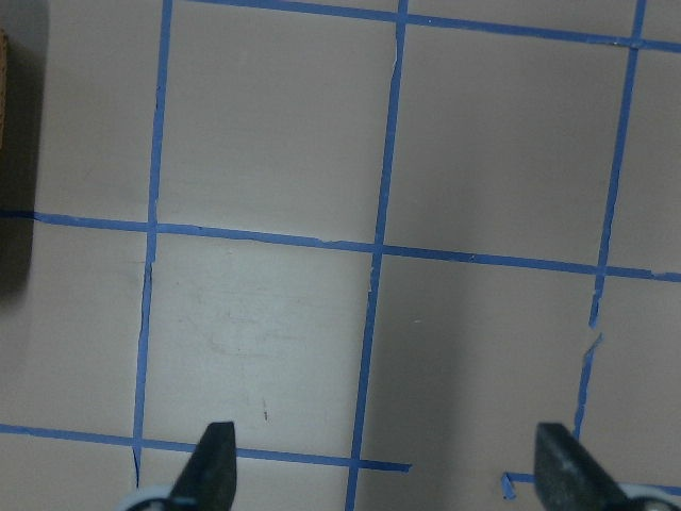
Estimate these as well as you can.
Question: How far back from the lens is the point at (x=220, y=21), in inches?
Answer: 19.8in.

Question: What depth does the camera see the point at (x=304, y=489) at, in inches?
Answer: 21.5in.

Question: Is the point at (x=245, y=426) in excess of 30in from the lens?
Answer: No.

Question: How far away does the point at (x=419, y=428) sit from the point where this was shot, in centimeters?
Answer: 54.1cm.

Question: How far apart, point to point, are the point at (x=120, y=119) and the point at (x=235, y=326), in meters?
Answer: 0.246m.

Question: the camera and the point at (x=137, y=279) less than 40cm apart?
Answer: No.

